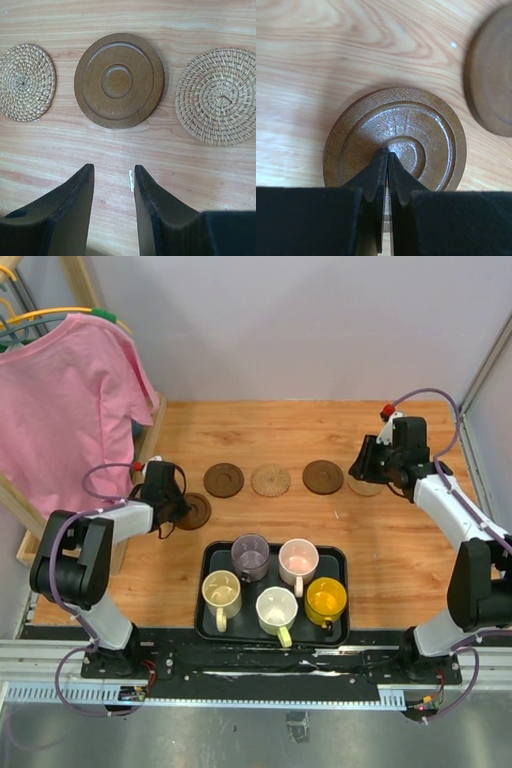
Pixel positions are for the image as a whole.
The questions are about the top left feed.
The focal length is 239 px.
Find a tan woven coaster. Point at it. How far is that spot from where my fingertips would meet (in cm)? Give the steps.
Where the fingertips would meet: at (113, 170), depth: about 14.9 cm
Tan woven coaster: at (226, 95), depth: about 24.4 cm
Ahead = object depth - fingertip depth = 24.4 - 14.9 = 9.5 cm
Right of the fingertips: about 11.2 cm
Down from the fingertips: about -6.5 cm
Distance = sqrt(ahead^2 + right^2 + down^2) = sqrt(9.5^2 + 11.2^2 + (-6.5)^2) = 16.1 cm
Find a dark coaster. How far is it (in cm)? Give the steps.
Position in the image: (119, 79)
Edge pixels: (119, 33), (119, 128)
Apparent span = 128 - 33 = 95 px
Real span: about 10.8 cm
Distance from the camera = focal length * real span / apparent span = 239 * 10.8 / 95 = 27.2 cm
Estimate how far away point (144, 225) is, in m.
0.088
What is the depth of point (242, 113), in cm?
23.9
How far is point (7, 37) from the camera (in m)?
0.340
